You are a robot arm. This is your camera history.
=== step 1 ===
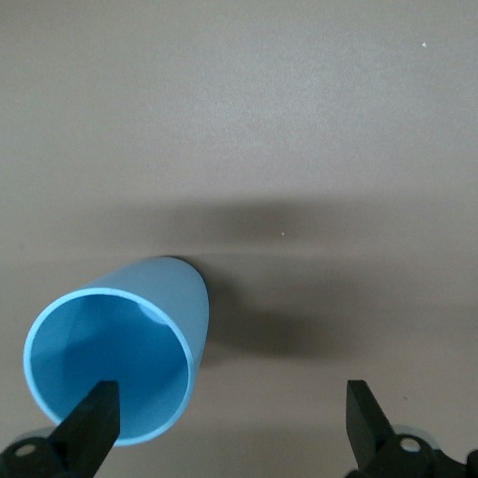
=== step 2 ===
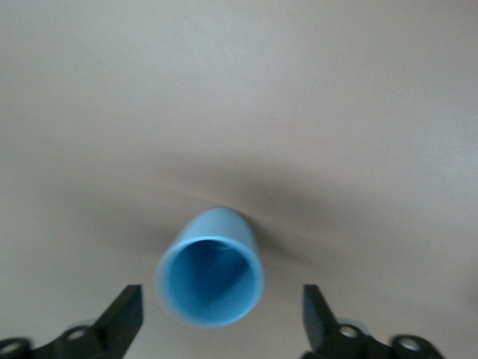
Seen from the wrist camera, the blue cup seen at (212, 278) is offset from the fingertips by 0.018 m left.
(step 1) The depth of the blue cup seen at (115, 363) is 0.242 m.
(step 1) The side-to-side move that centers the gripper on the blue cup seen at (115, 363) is 0.079 m left.
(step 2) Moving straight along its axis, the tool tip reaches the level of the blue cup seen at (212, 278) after 0.115 m.
